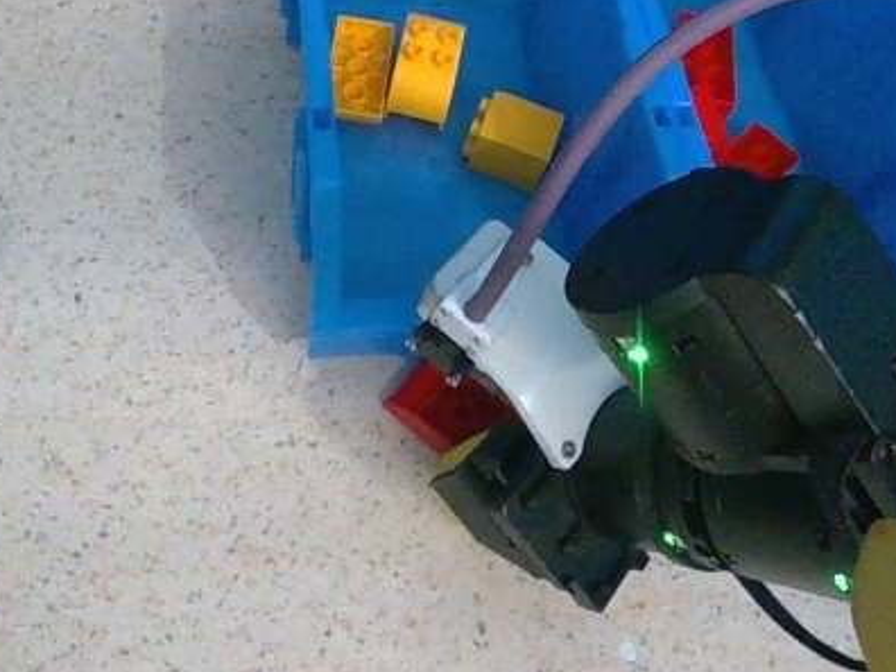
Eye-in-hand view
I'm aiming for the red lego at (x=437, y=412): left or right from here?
Going by the photo, right.
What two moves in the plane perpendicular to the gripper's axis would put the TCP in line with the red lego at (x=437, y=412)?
Move the gripper 0.4 inches right and 6.7 inches down.
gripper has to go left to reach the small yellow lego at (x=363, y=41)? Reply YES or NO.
YES
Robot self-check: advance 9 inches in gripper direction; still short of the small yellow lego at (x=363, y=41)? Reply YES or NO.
YES
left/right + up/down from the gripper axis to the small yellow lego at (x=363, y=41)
It's 1.1 inches left and 1.8 inches down.
